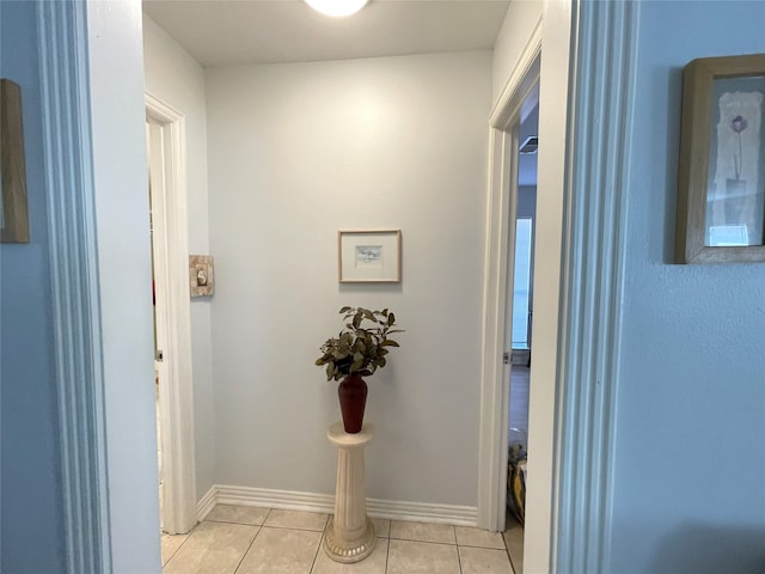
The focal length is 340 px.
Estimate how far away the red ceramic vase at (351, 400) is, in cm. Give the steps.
Opposite edges: (353, 374), (353, 434)
Physical size ≈ 28.1 cm
Apparent size = 434 − 374 = 60 px
Distance = focal length × physical size / apparent size = 340 × 28.1 / 60 = 159.2 cm
